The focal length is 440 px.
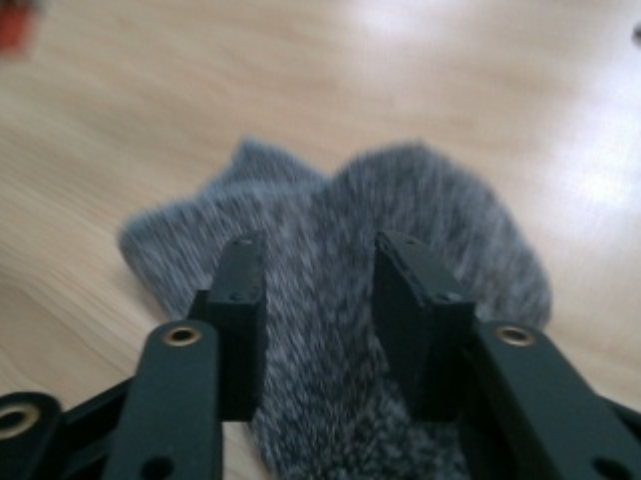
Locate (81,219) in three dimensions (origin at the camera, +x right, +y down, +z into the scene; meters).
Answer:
(-0.121, -0.011, 0.210)

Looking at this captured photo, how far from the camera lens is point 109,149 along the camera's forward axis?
0.246 metres

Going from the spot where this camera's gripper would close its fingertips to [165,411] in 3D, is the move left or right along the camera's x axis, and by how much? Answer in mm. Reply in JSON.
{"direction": "left", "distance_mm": 19}

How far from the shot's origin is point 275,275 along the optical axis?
177mm

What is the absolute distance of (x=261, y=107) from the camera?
272 mm

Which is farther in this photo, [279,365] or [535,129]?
[535,129]

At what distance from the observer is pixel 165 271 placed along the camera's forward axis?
0.574 feet

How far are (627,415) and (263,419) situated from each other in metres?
0.098

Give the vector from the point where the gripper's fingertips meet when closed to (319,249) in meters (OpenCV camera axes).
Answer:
(0.000, -0.003, 0.071)

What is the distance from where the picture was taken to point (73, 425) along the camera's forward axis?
0.195ft

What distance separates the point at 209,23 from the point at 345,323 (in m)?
0.304

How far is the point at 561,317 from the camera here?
0.176 metres

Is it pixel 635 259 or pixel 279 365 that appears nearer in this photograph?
pixel 279 365

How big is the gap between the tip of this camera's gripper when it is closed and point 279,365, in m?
0.058

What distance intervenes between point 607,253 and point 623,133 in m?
0.094

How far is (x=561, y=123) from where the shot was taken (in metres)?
0.258

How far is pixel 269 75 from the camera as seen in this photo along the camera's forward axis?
0.974ft

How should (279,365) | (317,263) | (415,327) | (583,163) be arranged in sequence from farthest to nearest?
(583,163)
(317,263)
(279,365)
(415,327)

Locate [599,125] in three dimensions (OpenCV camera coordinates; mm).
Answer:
(157, -65, 257)

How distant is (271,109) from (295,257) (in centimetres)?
12.6

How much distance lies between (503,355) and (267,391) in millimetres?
96

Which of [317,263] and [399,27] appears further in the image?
[399,27]

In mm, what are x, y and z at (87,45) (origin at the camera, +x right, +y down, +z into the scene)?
(-187, -156, 332)

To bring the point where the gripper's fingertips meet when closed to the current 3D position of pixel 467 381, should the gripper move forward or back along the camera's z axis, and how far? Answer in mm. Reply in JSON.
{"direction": "back", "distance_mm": 37}

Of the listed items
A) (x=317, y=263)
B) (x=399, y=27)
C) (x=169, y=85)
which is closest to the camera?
(x=317, y=263)

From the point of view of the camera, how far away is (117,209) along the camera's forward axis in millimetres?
214

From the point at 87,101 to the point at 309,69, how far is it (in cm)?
15.2
